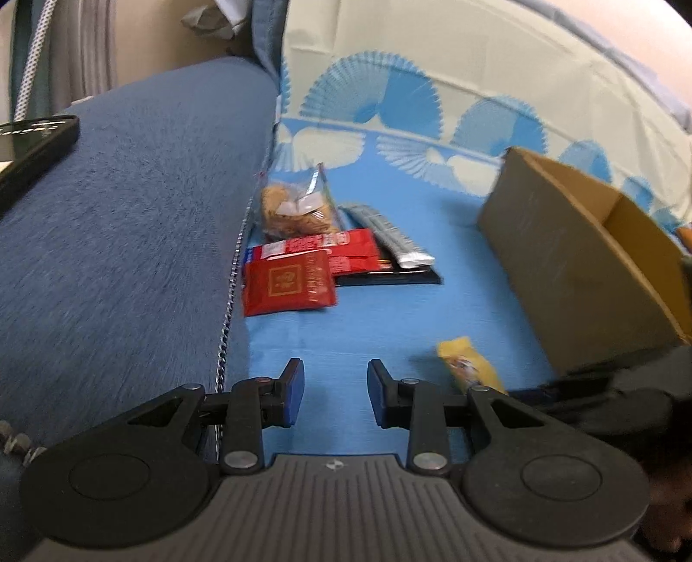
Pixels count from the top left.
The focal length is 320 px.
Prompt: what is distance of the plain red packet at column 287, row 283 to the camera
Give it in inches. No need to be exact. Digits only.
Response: 10

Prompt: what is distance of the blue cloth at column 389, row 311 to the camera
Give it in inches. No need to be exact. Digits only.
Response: 11

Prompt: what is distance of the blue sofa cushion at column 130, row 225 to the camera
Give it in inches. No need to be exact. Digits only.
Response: 4

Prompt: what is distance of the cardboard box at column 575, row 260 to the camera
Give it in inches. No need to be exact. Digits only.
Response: 9

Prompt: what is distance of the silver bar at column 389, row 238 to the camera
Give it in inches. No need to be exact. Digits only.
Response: 13

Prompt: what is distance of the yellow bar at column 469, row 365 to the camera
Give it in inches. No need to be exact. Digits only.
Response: 8

